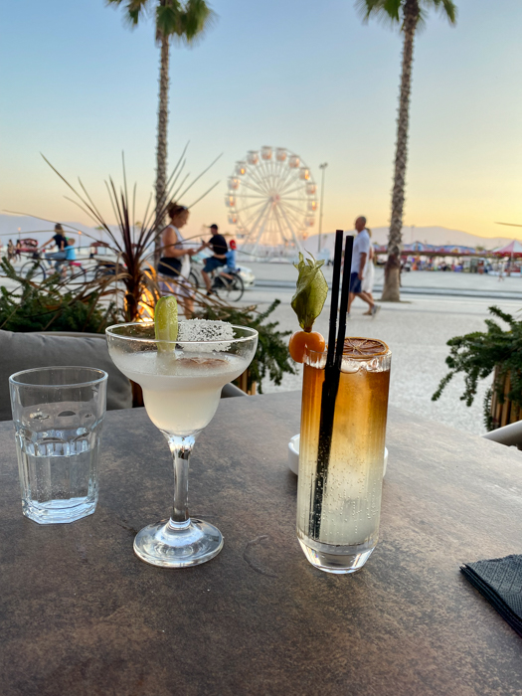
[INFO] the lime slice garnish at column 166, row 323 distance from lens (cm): 44.5
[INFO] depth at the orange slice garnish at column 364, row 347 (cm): 45.3
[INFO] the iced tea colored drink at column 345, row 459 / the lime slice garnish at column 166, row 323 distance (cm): 14.8
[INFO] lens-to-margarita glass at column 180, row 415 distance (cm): 47.1
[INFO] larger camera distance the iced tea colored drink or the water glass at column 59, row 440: water glass
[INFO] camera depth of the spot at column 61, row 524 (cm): 50.3
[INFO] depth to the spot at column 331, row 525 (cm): 44.1
